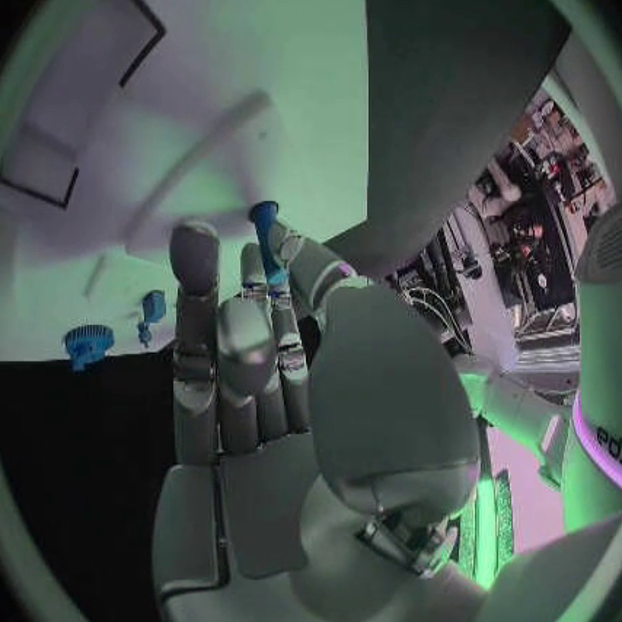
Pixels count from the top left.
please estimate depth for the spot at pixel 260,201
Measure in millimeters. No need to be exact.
125 mm
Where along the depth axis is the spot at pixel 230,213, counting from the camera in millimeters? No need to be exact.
120 mm
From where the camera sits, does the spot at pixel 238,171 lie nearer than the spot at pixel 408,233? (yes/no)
yes
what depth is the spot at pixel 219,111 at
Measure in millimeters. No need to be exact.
64 mm
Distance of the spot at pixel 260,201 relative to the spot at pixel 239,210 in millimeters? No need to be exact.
15 mm
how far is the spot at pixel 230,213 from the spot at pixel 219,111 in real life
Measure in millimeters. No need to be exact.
61 mm
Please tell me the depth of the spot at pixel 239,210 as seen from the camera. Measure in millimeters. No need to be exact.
122 mm
